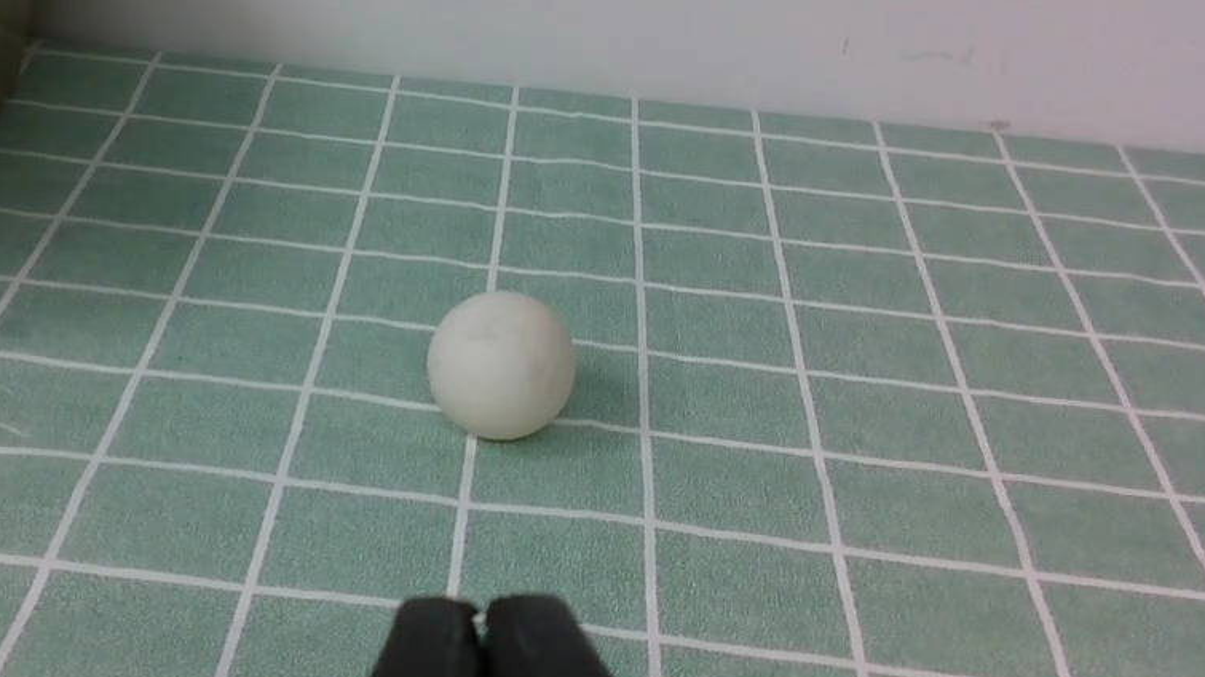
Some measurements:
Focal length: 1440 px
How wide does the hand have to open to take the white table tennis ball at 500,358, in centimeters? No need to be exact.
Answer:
4 centimeters
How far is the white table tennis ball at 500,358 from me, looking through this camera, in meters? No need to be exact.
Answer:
0.38 meters
